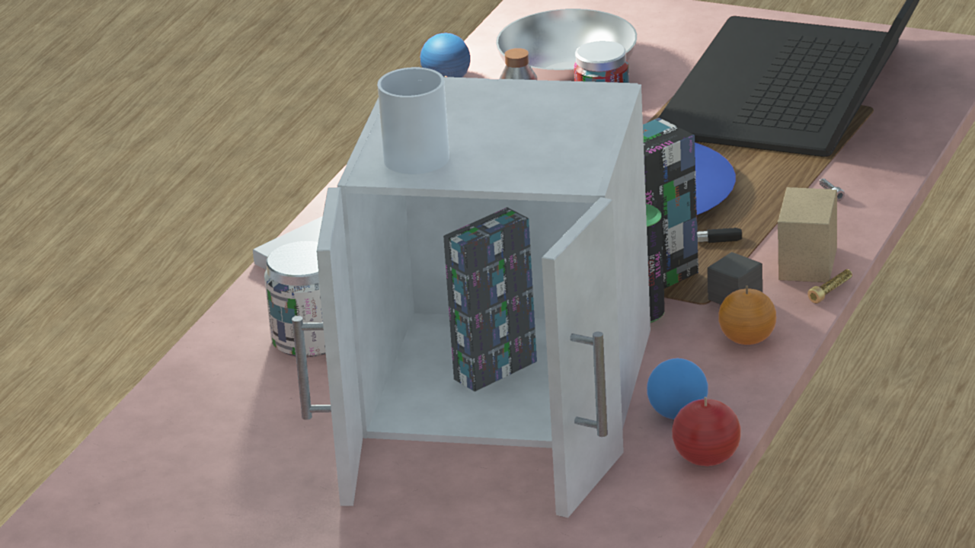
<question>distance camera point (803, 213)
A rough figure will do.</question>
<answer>3.8 meters</answer>
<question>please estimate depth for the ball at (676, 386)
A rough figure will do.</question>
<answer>3.6 meters</answer>
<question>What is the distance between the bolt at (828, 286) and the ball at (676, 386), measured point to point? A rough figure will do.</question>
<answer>0.3 meters</answer>
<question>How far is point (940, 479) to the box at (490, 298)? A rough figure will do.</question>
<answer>1.5 meters</answer>
